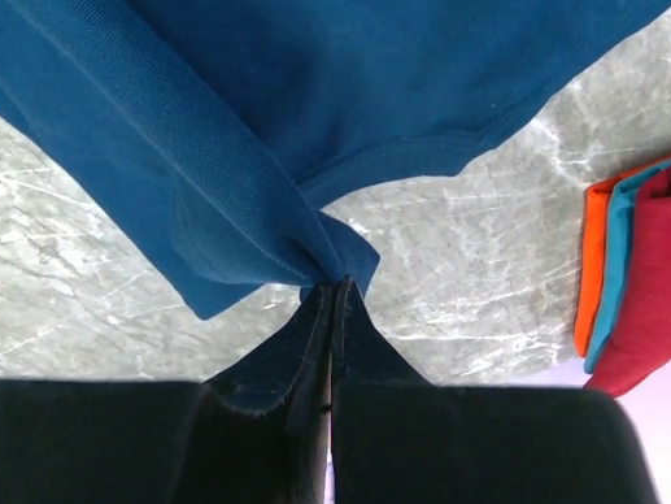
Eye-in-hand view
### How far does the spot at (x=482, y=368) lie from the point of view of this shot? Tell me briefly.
Around 48.2 centimeters.

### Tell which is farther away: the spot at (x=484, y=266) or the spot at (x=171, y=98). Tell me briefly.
The spot at (x=484, y=266), by depth.

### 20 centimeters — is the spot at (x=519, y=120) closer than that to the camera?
No

